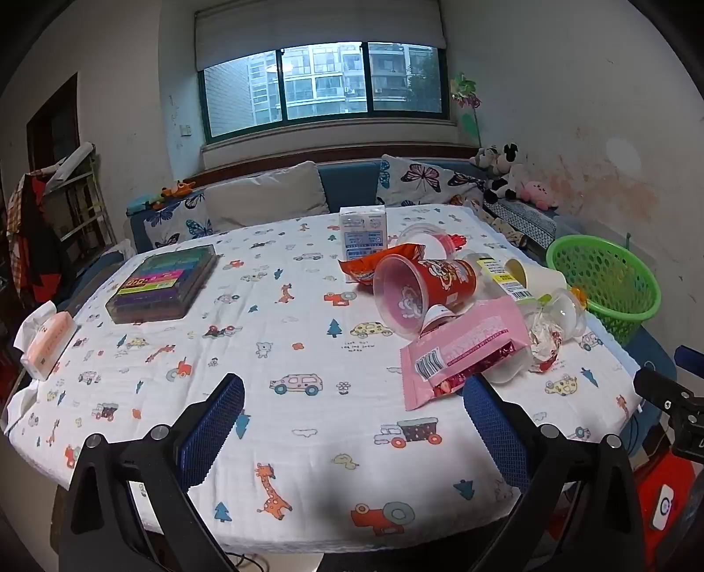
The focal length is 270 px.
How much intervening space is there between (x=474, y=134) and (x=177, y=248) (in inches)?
71.59

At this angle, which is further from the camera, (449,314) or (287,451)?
(449,314)

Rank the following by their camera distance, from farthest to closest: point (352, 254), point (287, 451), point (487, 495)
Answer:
point (352, 254) → point (287, 451) → point (487, 495)

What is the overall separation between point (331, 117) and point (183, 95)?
3.871 ft

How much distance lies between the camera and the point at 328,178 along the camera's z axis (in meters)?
1.295

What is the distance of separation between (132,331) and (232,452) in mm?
315

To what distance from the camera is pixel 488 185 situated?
130.5 cm

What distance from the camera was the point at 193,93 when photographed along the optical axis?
137.9cm

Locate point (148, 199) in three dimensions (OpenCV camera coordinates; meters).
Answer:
(-1.231, -0.610, 1.219)

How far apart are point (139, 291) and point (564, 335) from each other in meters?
0.639

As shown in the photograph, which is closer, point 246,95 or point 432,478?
point 432,478

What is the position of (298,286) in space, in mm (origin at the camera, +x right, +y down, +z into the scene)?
(-81, -20, 413)

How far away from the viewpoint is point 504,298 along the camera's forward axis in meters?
0.209

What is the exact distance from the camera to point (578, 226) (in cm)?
83.4

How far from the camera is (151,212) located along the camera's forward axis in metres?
1.194

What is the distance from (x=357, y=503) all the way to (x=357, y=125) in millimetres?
2147

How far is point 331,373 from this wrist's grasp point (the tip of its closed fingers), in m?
0.146

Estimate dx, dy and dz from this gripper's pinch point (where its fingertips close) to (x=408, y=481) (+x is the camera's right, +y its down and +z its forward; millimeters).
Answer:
(44, 105, 40)

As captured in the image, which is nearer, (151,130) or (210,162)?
(151,130)

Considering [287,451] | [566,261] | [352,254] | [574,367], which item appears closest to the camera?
[287,451]

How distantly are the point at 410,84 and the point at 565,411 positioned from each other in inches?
95.49

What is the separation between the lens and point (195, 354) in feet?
0.982

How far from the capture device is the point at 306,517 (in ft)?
0.494

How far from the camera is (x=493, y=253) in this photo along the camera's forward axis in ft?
1.493

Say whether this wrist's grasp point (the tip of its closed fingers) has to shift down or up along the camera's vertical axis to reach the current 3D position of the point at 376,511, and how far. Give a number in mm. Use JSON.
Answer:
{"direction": "down", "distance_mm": 120}

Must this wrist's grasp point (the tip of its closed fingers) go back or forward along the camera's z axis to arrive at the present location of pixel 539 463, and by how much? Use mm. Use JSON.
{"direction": "back", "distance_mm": 78}

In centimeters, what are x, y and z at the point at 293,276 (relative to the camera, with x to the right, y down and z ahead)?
(-9.5, -3.9, 44.0)
